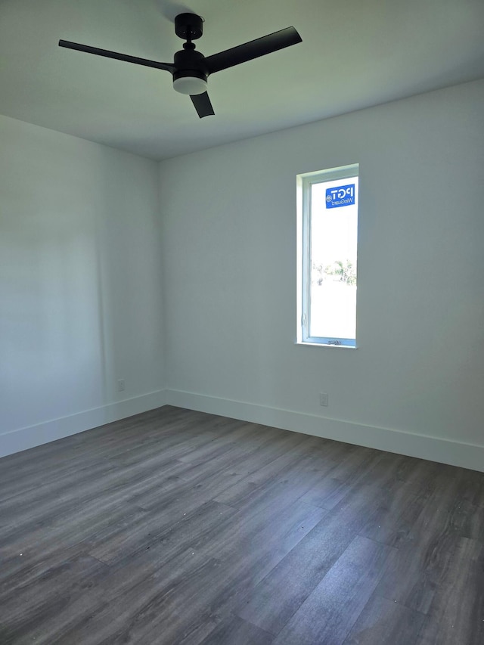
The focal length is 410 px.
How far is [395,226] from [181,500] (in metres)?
2.52

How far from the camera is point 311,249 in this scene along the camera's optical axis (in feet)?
12.4

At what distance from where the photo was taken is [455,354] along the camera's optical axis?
3.02 m

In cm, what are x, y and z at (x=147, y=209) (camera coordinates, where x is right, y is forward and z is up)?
(-105, 457, 125)

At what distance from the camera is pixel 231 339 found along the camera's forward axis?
424cm

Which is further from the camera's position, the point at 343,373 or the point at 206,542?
the point at 343,373

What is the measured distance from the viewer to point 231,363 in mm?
4266

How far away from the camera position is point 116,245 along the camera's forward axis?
4266 millimetres

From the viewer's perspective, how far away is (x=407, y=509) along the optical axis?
2488 millimetres

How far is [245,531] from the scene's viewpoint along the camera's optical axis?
2297mm

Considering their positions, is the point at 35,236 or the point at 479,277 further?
the point at 35,236

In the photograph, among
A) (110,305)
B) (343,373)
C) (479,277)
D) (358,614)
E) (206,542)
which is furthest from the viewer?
(110,305)

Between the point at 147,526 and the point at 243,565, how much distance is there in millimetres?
655

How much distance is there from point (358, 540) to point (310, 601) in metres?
0.54

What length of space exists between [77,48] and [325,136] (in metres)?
2.19

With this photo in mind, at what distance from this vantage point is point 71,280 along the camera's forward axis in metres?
3.85

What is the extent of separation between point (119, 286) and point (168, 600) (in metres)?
3.12

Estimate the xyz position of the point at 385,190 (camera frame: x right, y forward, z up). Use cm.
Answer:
(112, 323, 103)

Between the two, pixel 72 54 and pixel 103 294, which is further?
pixel 103 294

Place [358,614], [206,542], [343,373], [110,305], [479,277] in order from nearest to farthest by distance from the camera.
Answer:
1. [358,614]
2. [206,542]
3. [479,277]
4. [343,373]
5. [110,305]

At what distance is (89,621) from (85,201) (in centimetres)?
339

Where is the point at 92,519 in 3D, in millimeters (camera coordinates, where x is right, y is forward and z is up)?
(-886, 2451, -1166)

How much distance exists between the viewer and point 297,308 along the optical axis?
12.5 feet
